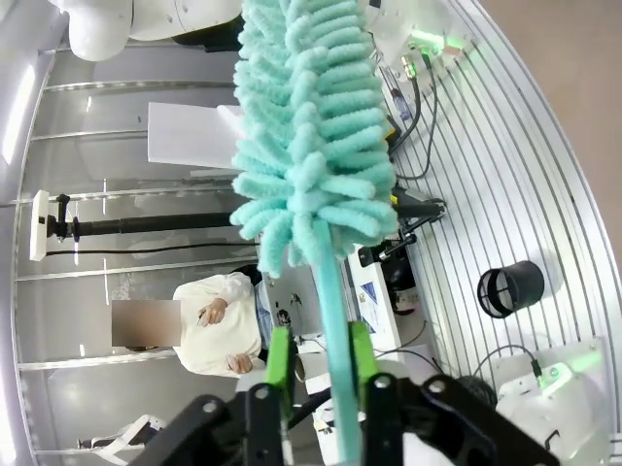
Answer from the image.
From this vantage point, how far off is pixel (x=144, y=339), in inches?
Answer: 51.8
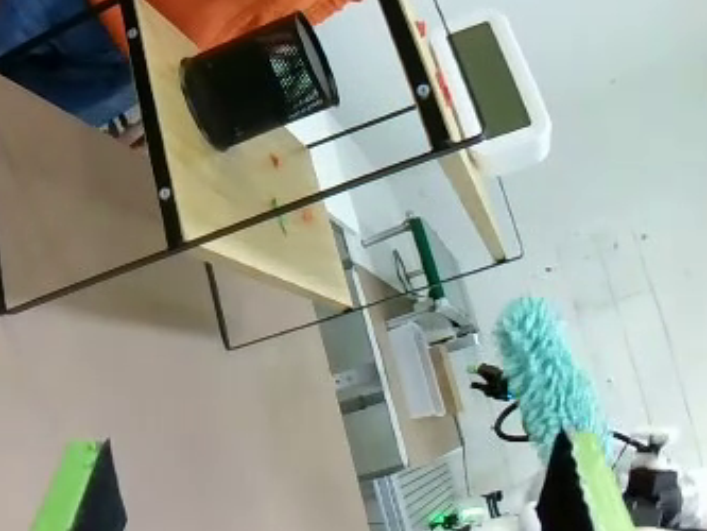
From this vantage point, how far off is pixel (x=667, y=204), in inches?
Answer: 160.2
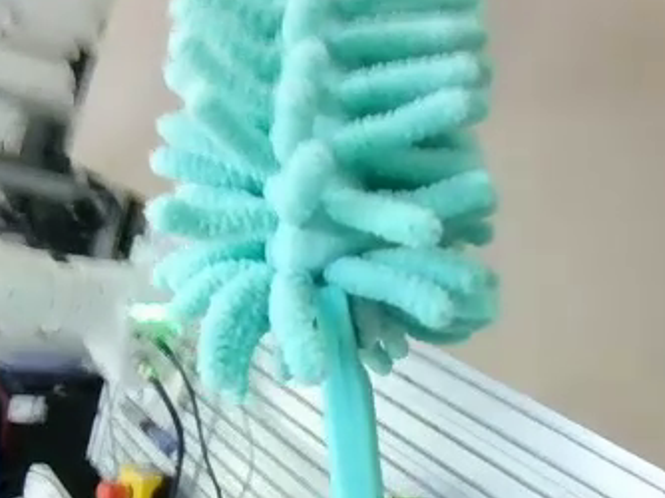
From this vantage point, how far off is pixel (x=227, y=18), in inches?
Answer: 5.6
